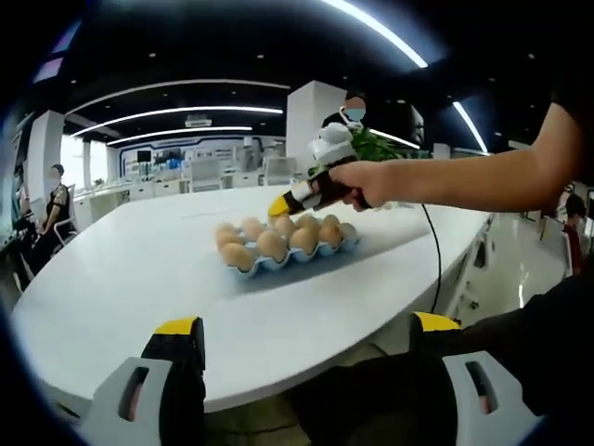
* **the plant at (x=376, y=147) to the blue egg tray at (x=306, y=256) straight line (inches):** 29
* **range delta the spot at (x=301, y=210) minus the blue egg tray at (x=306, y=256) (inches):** 2
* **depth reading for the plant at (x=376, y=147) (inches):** 32
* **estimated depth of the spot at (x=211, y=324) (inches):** 7
